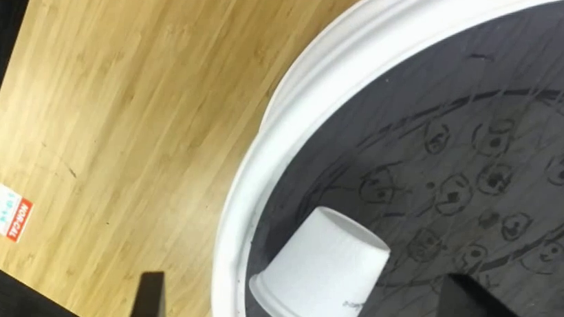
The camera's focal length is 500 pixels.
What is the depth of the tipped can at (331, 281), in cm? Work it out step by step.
True span ≈ 3.9 cm
Edge pixels: (279, 253), (366, 300)
Span in pixels = √((366 − 279)² + (300 − 253)²) = 99 px
Distance from the camera = focal length × true span ÷ span in pixels = 500 × 3.9 ÷ 99 = 19.7 cm
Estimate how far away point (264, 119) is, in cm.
38.2
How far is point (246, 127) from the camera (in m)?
0.394
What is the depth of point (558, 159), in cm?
19.8
